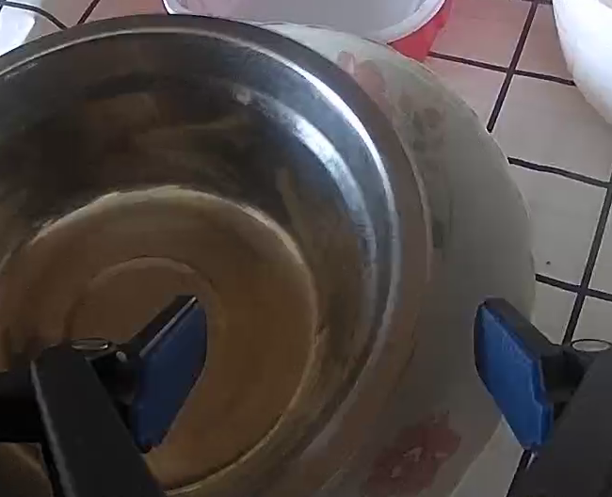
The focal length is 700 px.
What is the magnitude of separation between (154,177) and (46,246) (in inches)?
1.33

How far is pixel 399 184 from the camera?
127mm

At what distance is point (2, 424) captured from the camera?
0.084 m

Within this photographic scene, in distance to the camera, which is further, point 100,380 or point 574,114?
point 574,114

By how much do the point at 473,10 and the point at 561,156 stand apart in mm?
80

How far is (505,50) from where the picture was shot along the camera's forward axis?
0.257 meters

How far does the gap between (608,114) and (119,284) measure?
0.166 m

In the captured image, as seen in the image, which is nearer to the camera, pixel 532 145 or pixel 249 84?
pixel 249 84

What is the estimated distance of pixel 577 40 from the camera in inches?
7.77

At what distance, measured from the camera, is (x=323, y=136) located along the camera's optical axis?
0.143 meters

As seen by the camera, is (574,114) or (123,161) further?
(574,114)

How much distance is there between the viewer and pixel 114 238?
17.0cm

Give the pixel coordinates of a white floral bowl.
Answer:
[451,189]

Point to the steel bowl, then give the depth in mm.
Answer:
(140, 189), 170 mm

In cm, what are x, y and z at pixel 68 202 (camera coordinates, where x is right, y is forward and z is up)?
(-6.0, 17.1, 1.0)

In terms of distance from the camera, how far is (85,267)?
0.169 meters

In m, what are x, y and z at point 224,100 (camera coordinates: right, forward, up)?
(-0.018, 0.155, 0.033)

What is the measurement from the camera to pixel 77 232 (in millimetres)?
171

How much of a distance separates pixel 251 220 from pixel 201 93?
31mm
